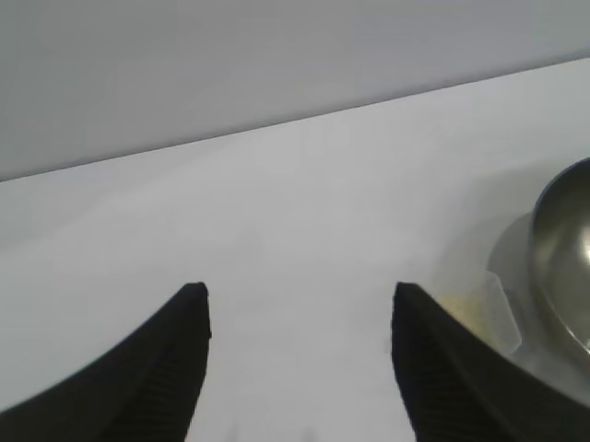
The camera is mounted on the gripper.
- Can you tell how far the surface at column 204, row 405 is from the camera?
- 39.2cm
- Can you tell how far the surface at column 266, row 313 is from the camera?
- 43.4cm
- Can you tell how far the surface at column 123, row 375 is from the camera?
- 7.8cm
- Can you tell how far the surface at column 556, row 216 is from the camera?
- 40.6cm
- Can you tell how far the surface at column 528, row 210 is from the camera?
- 47.7cm
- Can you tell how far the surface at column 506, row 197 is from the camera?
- 48.7cm
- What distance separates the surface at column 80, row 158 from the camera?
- 56.5cm
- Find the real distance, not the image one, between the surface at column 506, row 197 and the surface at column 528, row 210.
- 2.4cm
